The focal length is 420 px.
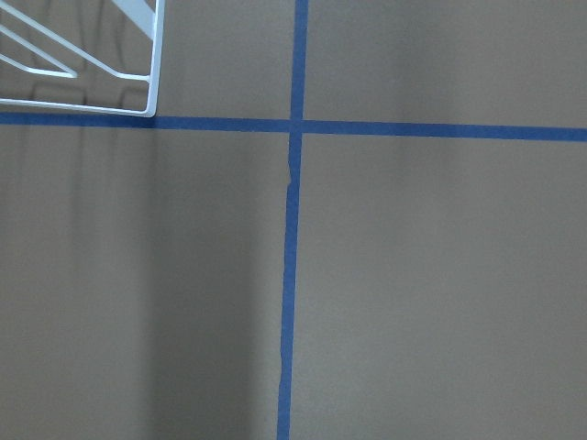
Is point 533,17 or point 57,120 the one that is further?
point 57,120

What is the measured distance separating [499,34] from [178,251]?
0.295 metres

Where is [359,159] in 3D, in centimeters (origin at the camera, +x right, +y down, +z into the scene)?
(4.9, -4.5, 32.4)

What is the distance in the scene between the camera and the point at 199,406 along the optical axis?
0.339 metres

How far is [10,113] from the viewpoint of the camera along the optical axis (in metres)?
0.337

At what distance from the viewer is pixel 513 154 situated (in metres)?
0.318

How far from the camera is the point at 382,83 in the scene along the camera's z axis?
321 millimetres

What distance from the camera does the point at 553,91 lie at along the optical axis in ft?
1.030

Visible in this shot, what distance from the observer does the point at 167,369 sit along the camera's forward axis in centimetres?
33.9

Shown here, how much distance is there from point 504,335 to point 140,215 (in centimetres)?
29.8

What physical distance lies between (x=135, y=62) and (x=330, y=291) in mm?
234

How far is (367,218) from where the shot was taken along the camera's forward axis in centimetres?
32.6

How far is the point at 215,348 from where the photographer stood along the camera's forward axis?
337 millimetres

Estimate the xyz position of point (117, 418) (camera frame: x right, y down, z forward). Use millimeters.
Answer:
(-143, 162, 343)

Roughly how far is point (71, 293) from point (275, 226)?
0.568 ft

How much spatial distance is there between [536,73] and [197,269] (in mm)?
297

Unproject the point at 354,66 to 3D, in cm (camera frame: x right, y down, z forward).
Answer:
(4.5, -11.5, 32.2)

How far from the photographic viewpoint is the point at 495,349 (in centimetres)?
32.6

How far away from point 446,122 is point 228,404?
27.8 cm
